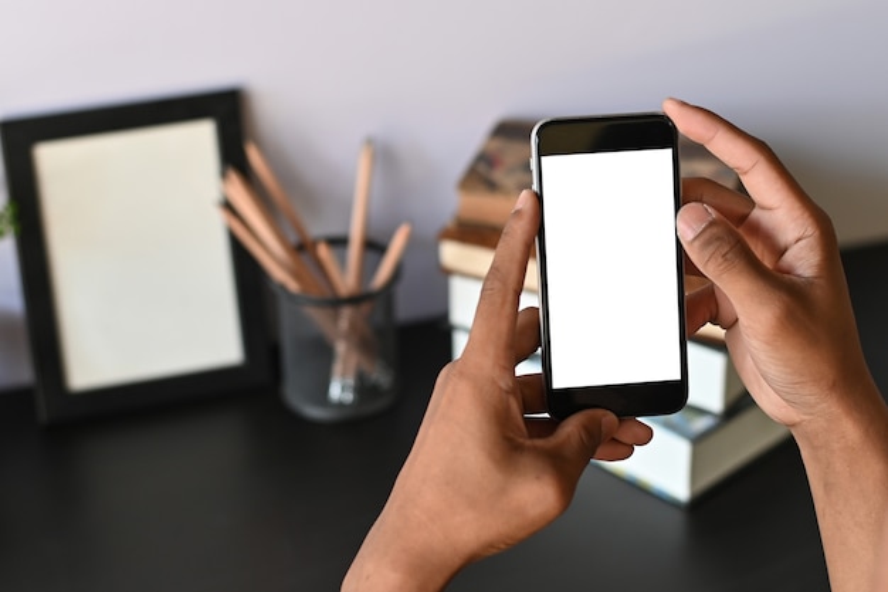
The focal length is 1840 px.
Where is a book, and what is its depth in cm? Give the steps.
Location: (702, 352)
Endpoints: (447, 301), (742, 386)
Size in pixels = sqrt((742 - 447)**2 + (386 - 301)**2) = 307 px
Physical size ~ 17.0 cm
Depth = focal length * physical size / size in pixels = 1840 * 17.0 / 307 = 101.9 cm
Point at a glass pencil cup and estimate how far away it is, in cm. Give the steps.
Location: (339, 348)
Endpoints: (325, 422), (368, 242)
Size in pixels = sqrt((368 - 325)**2 + (422 - 242)**2) = 185 px
Physical size ~ 11.1 cm
Depth = focal length * physical size / size in pixels = 1840 * 11.1 / 185 = 110.4 cm
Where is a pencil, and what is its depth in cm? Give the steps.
Location: (359, 219)
Endpoints: (352, 293), (368, 139)
Size in pixels = sqrt((368 - 352)**2 + (293 - 139)**2) = 155 px
Physical size ~ 9.2 cm
Depth = focal length * physical size / size in pixels = 1840 * 9.2 / 155 = 109.2 cm
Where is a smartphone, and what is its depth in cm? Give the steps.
Location: (610, 264)
Endpoints: (602, 117), (619, 415)
Size in pixels = sqrt((619 - 602)**2 + (415 - 117)**2) = 298 px
Physical size ~ 13.9 cm
Depth = focal length * physical size / size in pixels = 1840 * 13.9 / 298 = 85.8 cm
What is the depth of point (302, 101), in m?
1.107
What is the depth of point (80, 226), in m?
1.080
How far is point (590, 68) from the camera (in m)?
1.147
